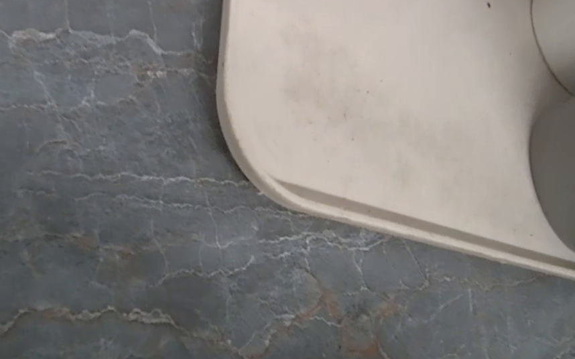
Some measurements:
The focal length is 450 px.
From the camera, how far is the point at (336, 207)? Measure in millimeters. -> 163mm
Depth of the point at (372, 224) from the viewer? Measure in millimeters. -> 174mm
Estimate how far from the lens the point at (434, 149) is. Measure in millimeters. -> 214mm
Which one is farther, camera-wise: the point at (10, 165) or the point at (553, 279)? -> the point at (553, 279)
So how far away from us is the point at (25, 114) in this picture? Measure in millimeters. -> 114mm
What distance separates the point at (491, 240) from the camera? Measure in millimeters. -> 223mm
